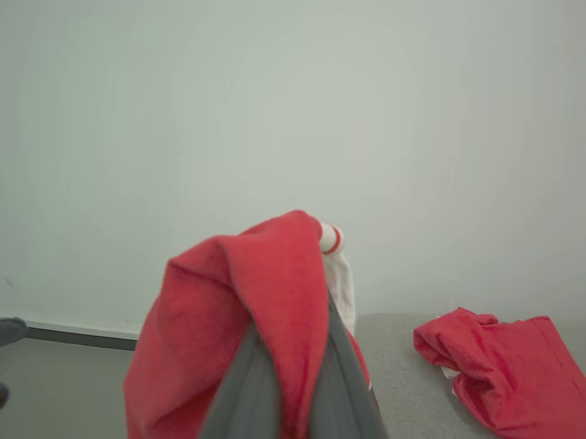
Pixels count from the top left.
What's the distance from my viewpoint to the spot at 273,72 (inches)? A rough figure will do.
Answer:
approx. 26 in
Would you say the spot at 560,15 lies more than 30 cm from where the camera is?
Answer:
yes
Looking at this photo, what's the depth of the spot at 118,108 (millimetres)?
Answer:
approx. 695 mm
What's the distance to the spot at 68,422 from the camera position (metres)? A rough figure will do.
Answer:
approx. 0.63 m
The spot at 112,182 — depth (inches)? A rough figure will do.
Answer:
approx. 29 in
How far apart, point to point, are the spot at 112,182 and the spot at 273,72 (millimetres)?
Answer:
approx. 464 mm
